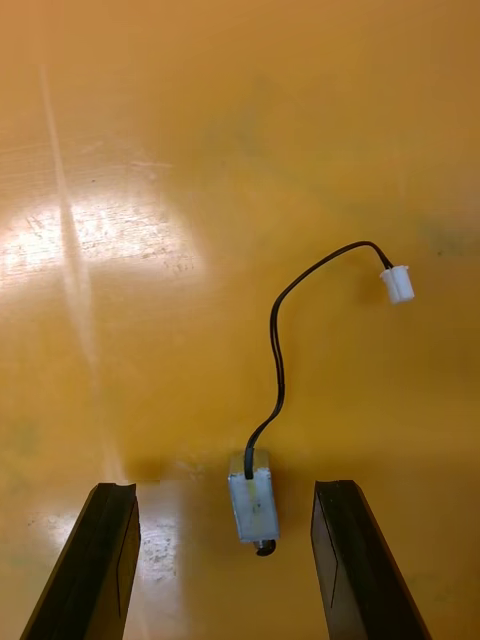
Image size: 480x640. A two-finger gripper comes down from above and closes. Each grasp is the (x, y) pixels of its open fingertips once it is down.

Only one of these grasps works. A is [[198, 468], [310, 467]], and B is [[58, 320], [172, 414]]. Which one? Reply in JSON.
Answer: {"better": "A", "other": "misses"}

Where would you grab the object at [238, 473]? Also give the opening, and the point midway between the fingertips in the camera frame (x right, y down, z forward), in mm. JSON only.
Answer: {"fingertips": [[195, 492], [315, 481]], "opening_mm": 34, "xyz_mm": [7, 49, 109]}

